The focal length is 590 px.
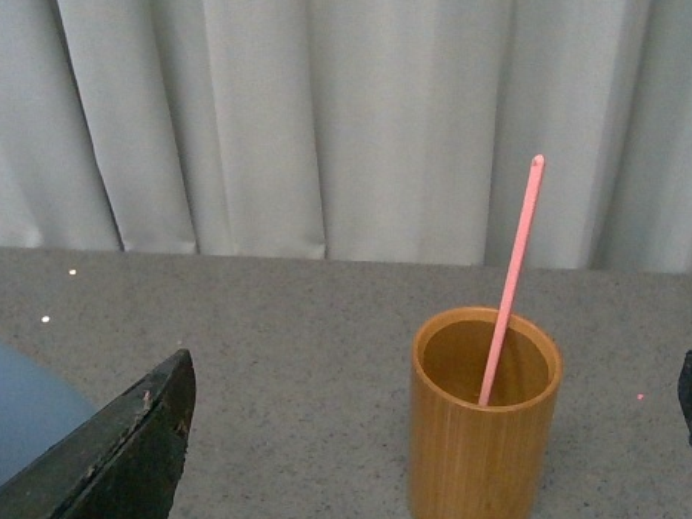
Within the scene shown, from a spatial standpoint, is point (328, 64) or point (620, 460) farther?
point (328, 64)

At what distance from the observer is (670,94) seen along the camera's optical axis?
0.546 meters

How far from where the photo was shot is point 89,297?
59.8 centimetres

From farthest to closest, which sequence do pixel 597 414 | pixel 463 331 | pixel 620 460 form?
pixel 597 414 > pixel 620 460 > pixel 463 331

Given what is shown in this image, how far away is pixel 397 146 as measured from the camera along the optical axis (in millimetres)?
564

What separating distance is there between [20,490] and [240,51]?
49.0cm

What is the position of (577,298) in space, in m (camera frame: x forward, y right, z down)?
(0.569, 0.227, 0.038)

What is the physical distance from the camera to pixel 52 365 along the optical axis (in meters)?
0.520

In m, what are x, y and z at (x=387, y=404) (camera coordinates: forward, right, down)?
(0.468, 0.033, 0.113)

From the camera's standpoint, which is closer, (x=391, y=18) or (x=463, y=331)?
(x=463, y=331)

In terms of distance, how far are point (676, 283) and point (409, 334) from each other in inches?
11.23

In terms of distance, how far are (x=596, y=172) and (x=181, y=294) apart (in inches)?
16.65

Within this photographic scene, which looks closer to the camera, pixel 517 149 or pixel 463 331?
pixel 463 331

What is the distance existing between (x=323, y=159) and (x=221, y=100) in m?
0.120

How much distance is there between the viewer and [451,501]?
1.125 feet

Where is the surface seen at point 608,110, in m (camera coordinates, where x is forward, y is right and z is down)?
(0.520, 0.239, -0.136)

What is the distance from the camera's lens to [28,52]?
54.3 cm

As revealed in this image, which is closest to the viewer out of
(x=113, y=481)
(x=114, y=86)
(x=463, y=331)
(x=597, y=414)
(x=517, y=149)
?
(x=113, y=481)

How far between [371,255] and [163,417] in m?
0.561

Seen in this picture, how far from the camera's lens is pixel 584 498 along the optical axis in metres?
0.392

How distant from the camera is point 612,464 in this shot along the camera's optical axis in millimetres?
413

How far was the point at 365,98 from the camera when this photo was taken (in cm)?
55.5

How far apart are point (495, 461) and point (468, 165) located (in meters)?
0.323
